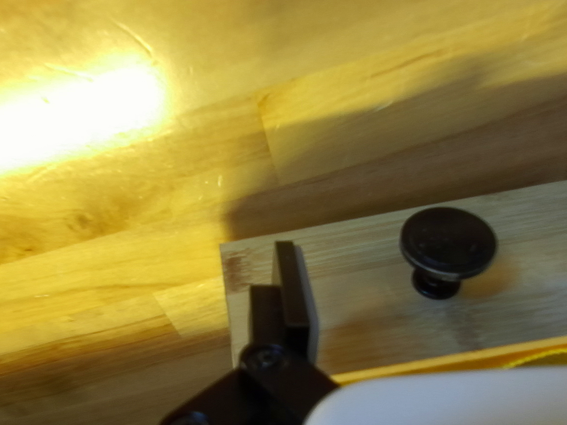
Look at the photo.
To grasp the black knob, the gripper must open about 3cm.
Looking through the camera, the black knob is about 17cm away.
